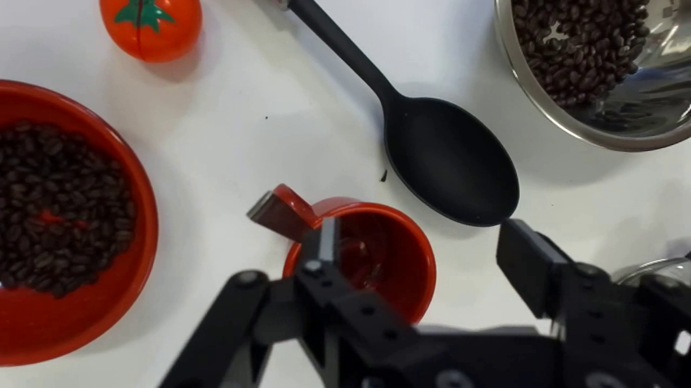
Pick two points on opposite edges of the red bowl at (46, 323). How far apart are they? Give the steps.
True span ~ 14.2 cm
Edge pixels: (79, 103), (79, 348)
Span in pixels = 348 - 103 = 245 px
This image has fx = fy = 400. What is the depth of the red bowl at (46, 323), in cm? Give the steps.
Depth = focal length * true span / span in pixels = 400 * 14.2 / 245 = 23.2 cm
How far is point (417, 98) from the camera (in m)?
0.28
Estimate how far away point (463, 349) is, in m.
0.09
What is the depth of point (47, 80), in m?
0.26
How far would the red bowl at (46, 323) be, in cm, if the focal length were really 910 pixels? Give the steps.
Depth = focal length * true span / span in pixels = 910 * 14.2 / 245 = 52.7 cm
